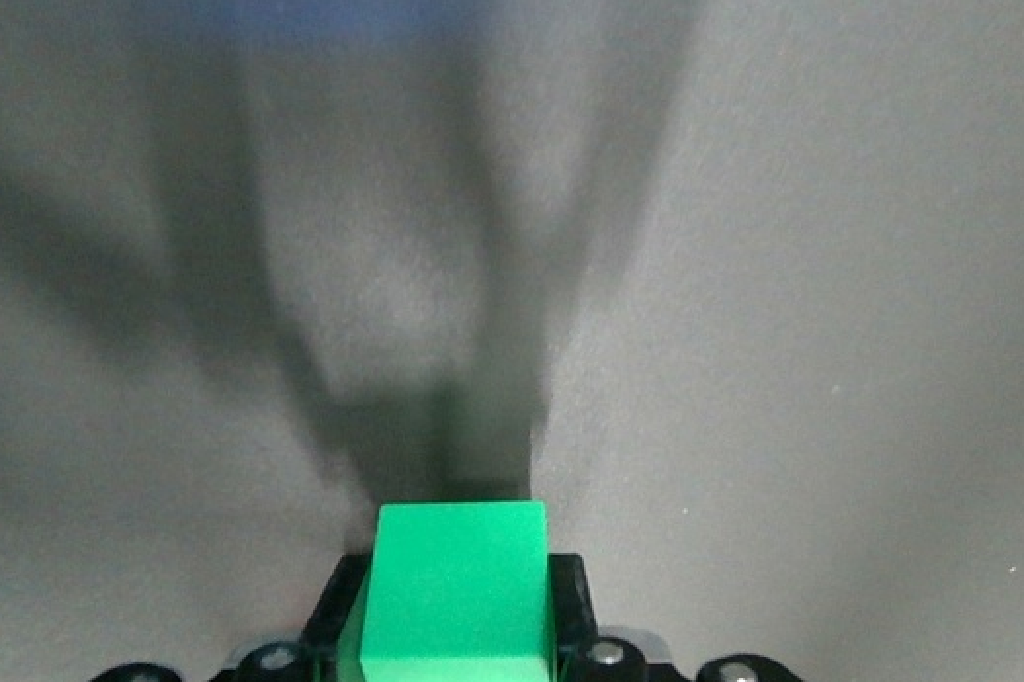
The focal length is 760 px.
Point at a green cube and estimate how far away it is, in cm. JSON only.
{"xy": [458, 649], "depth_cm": 13.2}
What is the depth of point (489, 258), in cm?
14.1
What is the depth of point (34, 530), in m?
0.169
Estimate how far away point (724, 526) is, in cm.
19.6
